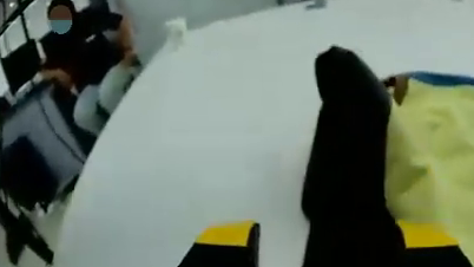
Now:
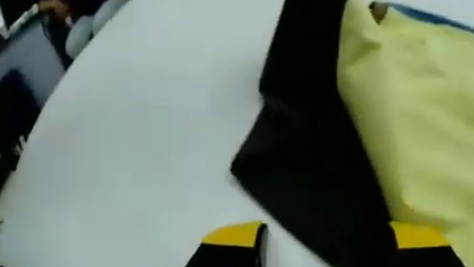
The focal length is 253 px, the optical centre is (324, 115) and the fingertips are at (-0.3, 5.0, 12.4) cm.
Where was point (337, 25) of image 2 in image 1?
[382, 141]
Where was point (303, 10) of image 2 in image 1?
[338, 126]
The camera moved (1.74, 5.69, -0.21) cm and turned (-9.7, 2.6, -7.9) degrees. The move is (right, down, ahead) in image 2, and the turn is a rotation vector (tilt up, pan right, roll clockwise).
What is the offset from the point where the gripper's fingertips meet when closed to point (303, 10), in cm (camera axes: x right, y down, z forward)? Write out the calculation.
In image 1: (338, 126)
Lens distortion: too large to triangulate
Depth by eye ≈ 15.4 cm
Right of the camera ≈ -1.4 cm
Down from the camera ≈ -6.9 cm
Offset = (right, down, depth) - fingertips = (-1.4, -6.9, 15.4) - (-0.3, 5.0, 12.4) = (-1.1, -11.9, 3.0) cm
Is that point where the fingertips would close? no
